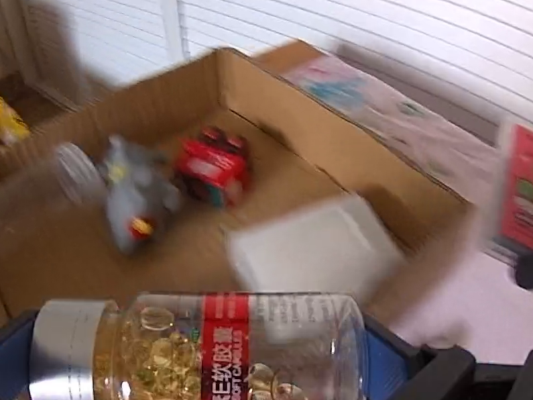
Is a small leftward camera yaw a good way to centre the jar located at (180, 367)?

yes

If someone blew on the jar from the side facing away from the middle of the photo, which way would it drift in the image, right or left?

right

